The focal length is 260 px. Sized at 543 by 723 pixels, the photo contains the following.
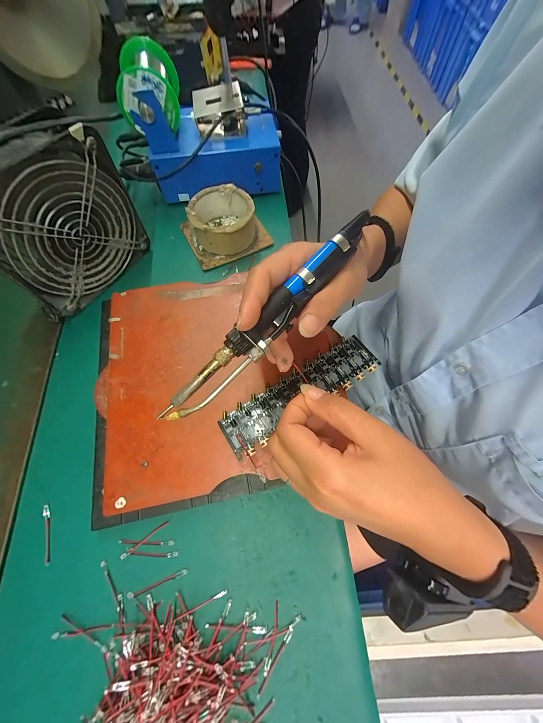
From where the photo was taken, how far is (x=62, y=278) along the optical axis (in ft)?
0.934

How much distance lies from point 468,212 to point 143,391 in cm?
31.2

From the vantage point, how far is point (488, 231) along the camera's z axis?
0.178 m

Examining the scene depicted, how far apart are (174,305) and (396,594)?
1.043ft

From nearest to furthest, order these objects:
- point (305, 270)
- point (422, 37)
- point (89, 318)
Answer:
point (305, 270)
point (89, 318)
point (422, 37)

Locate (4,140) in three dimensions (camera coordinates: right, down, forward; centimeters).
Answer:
(-22.4, -18.6, 21.6)

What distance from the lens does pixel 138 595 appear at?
22.0 cm

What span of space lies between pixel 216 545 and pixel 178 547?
0.034 meters

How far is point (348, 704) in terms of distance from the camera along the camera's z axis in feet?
0.641

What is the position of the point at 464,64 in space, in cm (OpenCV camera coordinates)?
(109.0, -167.8, 145.5)

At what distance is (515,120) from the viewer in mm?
165

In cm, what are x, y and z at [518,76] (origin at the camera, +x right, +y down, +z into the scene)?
(15.5, -17.9, 16.2)

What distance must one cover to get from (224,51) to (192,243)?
0.245 meters

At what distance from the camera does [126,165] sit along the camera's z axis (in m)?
0.359

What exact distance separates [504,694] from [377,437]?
1.555 ft

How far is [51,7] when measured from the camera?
0.486 metres

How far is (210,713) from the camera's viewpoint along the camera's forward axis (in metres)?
0.185

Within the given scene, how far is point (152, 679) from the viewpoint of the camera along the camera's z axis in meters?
0.186

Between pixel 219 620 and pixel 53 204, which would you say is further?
pixel 53 204

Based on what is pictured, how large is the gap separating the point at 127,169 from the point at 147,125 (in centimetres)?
7.1

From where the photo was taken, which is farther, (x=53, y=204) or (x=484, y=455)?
(x=53, y=204)

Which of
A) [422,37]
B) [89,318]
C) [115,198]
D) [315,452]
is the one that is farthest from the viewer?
[422,37]

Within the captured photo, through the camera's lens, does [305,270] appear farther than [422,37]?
No
